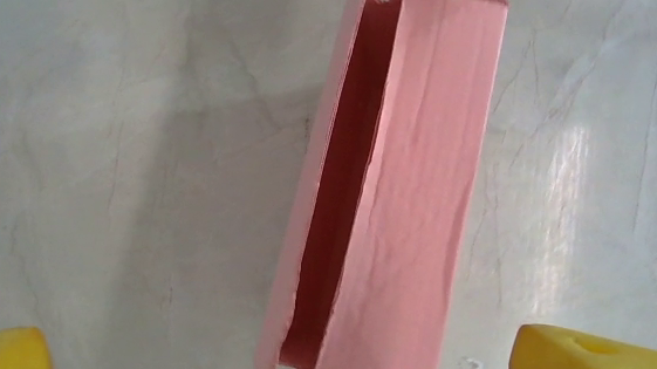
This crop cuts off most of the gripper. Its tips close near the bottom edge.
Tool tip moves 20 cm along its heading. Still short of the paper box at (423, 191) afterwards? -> no
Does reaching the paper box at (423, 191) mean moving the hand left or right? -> right
